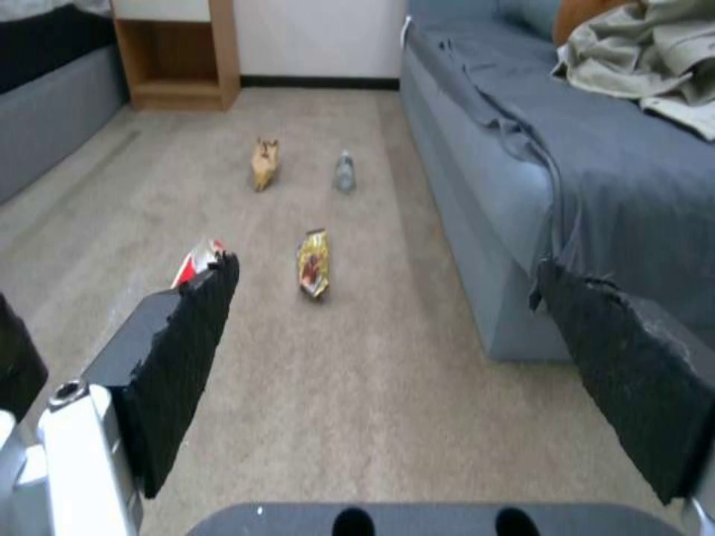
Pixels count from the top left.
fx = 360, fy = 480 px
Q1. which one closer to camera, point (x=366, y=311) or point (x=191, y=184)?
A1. Point (x=366, y=311)

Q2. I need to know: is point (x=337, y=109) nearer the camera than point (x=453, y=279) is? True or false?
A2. False

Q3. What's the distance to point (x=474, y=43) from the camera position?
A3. 98.8 cm

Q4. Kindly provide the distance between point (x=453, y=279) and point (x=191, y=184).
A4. 81.7 cm

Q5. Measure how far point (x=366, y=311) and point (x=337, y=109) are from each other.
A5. 109.7 cm

